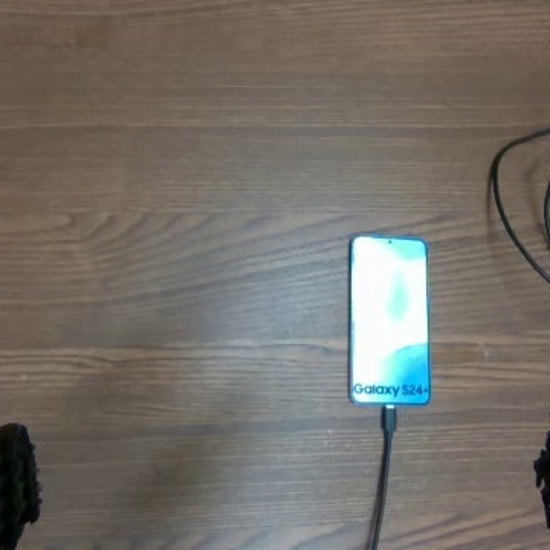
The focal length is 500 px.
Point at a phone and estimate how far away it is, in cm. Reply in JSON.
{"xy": [390, 295], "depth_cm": 46.7}
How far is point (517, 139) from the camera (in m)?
0.524
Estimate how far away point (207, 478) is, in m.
0.428
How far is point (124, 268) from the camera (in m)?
0.451
